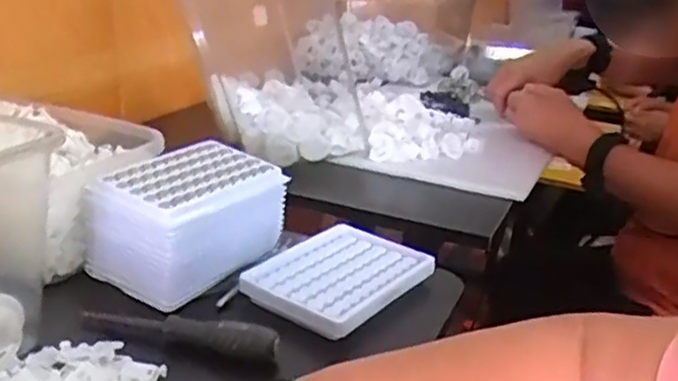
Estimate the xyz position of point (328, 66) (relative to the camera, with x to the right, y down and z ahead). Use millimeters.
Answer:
(-17, -213, 1173)

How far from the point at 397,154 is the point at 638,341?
1.654 feet

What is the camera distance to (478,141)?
0.86 m

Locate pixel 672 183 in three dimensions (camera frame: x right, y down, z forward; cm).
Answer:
(34.8, -0.8, 71.6)

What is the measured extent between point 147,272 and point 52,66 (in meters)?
0.39

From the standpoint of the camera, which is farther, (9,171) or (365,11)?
(365,11)

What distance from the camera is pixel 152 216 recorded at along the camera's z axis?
0.47 meters

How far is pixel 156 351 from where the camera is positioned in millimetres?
471

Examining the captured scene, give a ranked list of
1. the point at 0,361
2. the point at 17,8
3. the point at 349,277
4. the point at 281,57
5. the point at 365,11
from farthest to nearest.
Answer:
the point at 365,11
the point at 281,57
the point at 17,8
the point at 349,277
the point at 0,361

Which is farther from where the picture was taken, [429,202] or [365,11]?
[365,11]

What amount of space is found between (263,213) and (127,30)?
1.417 ft

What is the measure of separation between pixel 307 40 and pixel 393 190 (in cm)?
49.7

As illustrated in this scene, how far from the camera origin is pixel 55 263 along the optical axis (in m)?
0.52

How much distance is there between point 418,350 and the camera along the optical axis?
313 mm

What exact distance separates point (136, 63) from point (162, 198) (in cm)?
46.6

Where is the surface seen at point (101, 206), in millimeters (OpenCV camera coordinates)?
(-175, 12, 505)

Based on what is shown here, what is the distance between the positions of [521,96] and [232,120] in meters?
0.38

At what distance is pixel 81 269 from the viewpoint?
539 mm

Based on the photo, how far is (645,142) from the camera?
1747 millimetres

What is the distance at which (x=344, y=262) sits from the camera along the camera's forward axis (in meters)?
0.55

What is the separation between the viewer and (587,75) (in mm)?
1123

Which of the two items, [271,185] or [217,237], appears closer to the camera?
[217,237]

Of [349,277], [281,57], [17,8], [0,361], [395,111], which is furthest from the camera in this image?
[281,57]
